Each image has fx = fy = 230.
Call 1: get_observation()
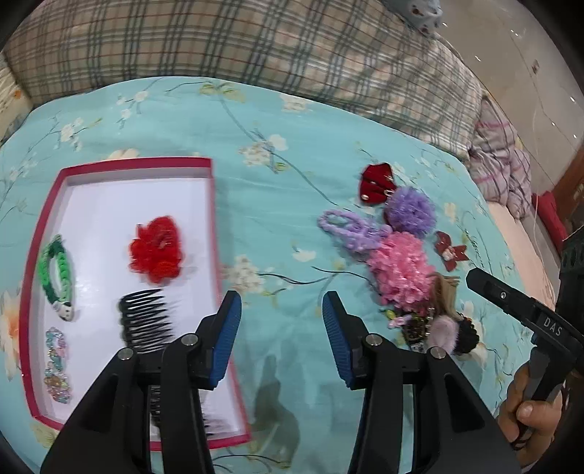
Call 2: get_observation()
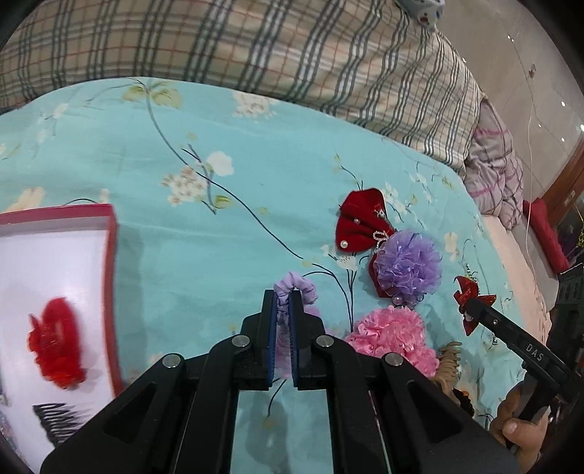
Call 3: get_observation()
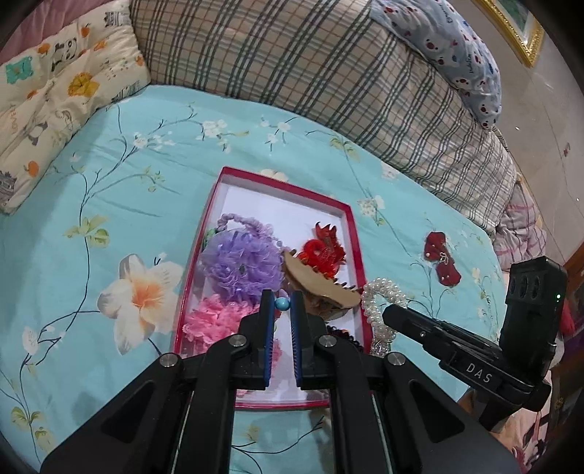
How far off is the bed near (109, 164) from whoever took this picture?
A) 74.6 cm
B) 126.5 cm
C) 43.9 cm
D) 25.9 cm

D)

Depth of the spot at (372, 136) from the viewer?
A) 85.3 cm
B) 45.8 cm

B)

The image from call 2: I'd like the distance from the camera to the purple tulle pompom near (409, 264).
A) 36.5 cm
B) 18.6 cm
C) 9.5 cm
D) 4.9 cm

B)

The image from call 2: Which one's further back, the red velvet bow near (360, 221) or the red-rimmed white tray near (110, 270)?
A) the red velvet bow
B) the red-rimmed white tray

A)

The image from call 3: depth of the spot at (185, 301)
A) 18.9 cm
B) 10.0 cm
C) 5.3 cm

A)

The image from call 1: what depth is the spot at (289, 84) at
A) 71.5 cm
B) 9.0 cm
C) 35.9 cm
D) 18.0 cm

C)

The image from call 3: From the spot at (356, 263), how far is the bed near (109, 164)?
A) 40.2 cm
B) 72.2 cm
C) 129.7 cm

A)

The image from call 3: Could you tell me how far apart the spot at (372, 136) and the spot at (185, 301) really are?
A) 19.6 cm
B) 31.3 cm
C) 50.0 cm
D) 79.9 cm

C)

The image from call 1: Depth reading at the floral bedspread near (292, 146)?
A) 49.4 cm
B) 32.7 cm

B)

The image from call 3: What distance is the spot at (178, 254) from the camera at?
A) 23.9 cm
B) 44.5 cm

A)

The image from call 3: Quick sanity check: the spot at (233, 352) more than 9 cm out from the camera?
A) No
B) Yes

A)

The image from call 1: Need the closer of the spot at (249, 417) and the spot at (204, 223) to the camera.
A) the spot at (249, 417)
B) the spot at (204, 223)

A)

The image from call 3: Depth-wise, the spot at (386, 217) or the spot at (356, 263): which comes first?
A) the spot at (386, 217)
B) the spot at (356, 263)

B)

